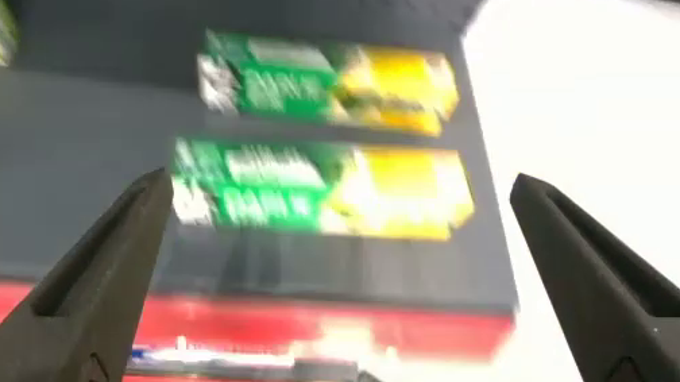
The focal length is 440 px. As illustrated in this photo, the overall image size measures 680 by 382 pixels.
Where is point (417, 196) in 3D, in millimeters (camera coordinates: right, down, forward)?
(48, 3, 280)

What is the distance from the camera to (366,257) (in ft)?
1.017

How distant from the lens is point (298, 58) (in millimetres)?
318

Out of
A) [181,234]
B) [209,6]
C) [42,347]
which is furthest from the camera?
[209,6]

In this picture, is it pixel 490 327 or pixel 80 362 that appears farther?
pixel 490 327

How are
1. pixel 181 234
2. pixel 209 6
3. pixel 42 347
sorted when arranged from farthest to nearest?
pixel 209 6 → pixel 181 234 → pixel 42 347

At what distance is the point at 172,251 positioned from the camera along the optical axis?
0.285 metres

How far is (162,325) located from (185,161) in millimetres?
107

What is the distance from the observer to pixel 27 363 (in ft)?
0.208

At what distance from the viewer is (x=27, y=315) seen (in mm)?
71

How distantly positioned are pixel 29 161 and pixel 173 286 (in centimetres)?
14.4

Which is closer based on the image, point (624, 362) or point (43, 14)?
point (624, 362)

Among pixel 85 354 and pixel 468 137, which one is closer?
pixel 85 354

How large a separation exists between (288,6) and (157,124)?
0.170 meters

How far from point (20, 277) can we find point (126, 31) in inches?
8.84

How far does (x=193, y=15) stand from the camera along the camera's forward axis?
1.275 ft

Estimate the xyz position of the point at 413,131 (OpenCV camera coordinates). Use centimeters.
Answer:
(5.9, -4.8, 36.1)

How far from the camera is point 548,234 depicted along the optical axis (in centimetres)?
10.8

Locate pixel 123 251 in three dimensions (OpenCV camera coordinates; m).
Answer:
(-0.044, 0.012, 0.088)

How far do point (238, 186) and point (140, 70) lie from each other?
166 millimetres

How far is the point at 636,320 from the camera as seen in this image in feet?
0.259

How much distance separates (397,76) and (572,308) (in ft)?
0.876

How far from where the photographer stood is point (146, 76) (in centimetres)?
35.8
